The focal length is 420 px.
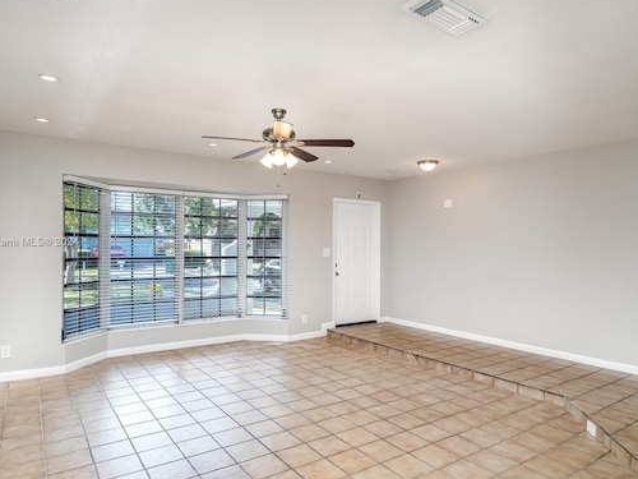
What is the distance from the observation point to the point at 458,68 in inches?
113

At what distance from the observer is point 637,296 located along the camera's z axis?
15.0ft

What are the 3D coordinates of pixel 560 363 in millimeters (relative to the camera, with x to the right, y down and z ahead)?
(2880, 1475, 5001)

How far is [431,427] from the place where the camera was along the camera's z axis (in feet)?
11.3

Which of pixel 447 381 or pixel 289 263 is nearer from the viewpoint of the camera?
pixel 447 381

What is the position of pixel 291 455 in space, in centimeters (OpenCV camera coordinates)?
(-19, 151, 295)

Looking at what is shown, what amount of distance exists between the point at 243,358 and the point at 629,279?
4594mm

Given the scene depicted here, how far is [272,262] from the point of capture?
648 cm

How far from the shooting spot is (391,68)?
9.44 ft

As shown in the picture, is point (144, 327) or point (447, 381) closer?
point (447, 381)

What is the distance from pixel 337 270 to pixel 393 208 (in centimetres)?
155

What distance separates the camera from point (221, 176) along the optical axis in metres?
5.91

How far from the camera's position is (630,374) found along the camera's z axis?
15.0ft

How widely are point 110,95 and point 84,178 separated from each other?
1979mm

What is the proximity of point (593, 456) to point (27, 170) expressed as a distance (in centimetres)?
586

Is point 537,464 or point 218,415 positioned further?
point 218,415

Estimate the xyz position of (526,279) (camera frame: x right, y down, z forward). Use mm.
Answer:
(2761, 527, 5603)

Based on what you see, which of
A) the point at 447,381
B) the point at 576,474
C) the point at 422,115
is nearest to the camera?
the point at 576,474

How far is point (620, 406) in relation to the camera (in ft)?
12.0

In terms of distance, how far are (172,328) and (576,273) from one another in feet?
17.2

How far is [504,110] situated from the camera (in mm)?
3716

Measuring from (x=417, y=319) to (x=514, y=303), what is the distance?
5.74ft

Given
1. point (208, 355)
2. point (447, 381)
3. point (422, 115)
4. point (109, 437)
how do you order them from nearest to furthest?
point (109, 437), point (422, 115), point (447, 381), point (208, 355)
